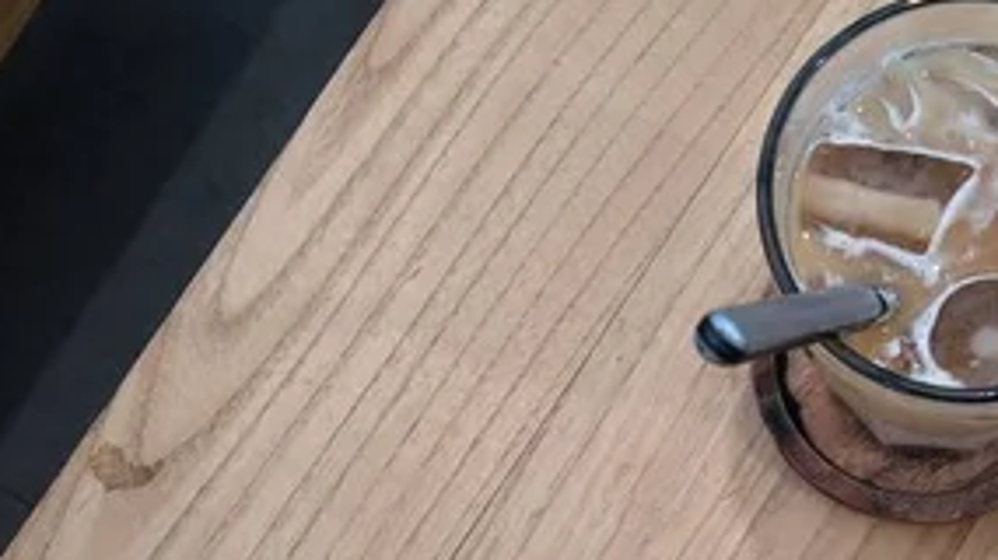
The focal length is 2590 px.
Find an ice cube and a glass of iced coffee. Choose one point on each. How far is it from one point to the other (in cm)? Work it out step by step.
Ice cube: pixel (880, 190), depth ≈ 63.0 cm
Glass of iced coffee: pixel (971, 208), depth ≈ 63.4 cm
Difference across the image ≈ 2.3 cm
Depth difference = 63.4 − 63.0 = 0.4 cm
Distance = √(difference across the image² + depth difference²) = √(2.3² + 0.4²) = 2.3 cm
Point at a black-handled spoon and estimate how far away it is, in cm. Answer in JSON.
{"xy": [789, 323], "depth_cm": 55.3}
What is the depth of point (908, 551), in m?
0.651
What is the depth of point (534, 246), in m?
0.659
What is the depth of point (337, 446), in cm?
65.3
